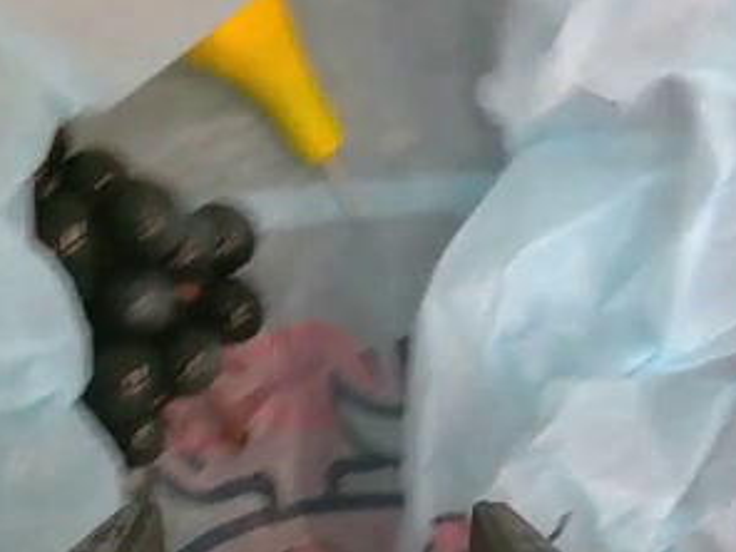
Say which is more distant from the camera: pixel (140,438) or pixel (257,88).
pixel (257,88)
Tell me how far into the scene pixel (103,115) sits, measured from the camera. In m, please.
approx. 0.281 m
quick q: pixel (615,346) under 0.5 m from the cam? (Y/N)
Y
